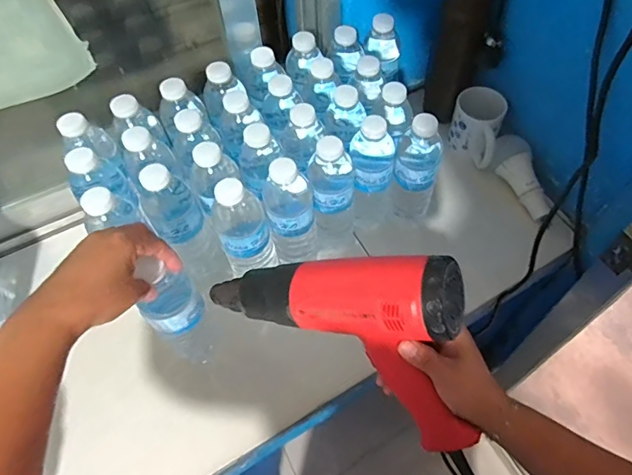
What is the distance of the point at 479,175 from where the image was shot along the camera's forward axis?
75.0 centimetres

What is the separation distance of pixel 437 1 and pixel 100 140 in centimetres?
53.1

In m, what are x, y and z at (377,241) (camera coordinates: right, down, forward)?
(0.097, 0.004, 0.717)

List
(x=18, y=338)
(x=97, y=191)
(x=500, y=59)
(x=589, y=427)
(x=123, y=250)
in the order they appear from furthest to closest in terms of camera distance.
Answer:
(x=589, y=427), (x=500, y=59), (x=97, y=191), (x=123, y=250), (x=18, y=338)

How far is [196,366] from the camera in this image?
0.624 meters

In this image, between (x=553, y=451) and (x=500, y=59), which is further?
(x=500, y=59)

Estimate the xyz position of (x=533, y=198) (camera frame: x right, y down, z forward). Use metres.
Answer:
(0.342, -0.062, 0.706)

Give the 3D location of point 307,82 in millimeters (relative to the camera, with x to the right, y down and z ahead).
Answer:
(-12, -230, 681)

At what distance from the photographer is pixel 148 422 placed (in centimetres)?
59.8

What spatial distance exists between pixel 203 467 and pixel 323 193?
1.152 feet

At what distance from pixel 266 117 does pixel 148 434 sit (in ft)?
1.377

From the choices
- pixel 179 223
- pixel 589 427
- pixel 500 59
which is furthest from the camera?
pixel 589 427

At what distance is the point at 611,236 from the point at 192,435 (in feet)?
1.997

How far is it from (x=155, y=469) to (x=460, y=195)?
548mm

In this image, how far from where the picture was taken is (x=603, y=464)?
41.2 centimetres

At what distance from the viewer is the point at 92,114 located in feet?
2.178

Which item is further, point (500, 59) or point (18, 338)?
point (500, 59)

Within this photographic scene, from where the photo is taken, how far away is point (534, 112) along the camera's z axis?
68.3 centimetres

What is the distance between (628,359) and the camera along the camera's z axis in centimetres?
146.4

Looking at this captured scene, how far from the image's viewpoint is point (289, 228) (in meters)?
0.585

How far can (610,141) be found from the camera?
0.578m

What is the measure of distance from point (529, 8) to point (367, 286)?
472mm

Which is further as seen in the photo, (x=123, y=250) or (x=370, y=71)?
(x=370, y=71)
